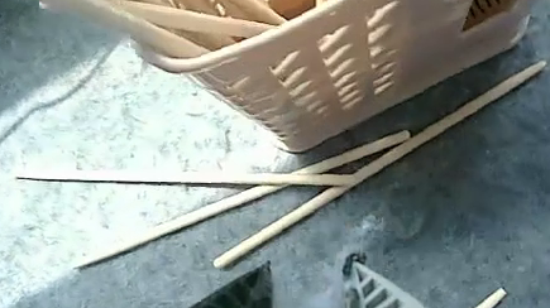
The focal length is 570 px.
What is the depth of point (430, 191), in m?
0.274
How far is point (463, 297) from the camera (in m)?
0.268
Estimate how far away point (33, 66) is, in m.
0.322
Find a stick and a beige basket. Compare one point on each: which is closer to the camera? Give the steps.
Stick: at (472, 107), depth ~ 27.0 cm
Beige basket: at (419, 20), depth ~ 18.4 cm
Compare the depths: 18.4 < 27.0
Answer: beige basket
